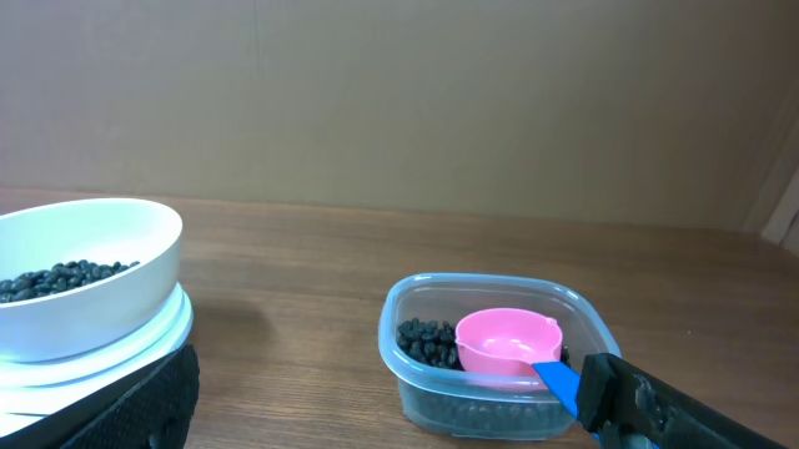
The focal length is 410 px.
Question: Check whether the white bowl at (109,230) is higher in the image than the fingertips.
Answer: yes

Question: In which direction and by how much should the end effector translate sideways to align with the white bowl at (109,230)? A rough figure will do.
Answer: 270 mm to the left

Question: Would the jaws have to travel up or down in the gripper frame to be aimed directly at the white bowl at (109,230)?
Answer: down

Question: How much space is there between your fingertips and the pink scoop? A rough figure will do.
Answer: ~239 mm

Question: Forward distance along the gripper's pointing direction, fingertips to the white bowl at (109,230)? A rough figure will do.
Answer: ~266 mm

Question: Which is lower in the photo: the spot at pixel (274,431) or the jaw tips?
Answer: the spot at pixel (274,431)

